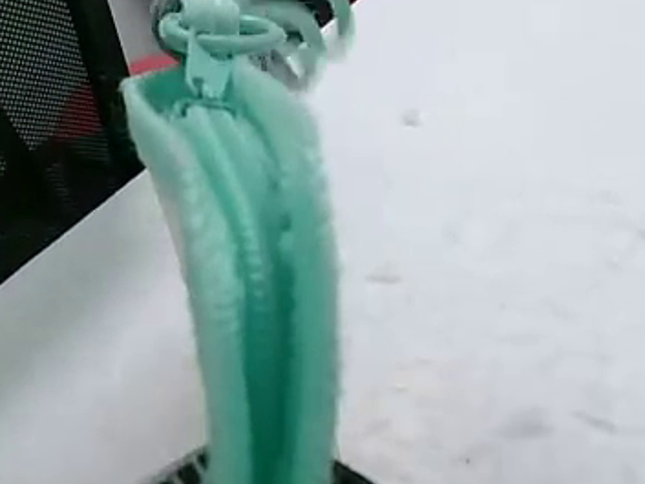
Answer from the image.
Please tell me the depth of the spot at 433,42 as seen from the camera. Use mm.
648 millimeters
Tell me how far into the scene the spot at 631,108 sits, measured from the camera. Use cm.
49.7 centimeters
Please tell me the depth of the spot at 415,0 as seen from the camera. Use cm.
71.2 centimeters
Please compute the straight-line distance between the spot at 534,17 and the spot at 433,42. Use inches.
3.0 inches
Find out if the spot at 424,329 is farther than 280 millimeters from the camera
Yes
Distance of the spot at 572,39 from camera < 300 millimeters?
No
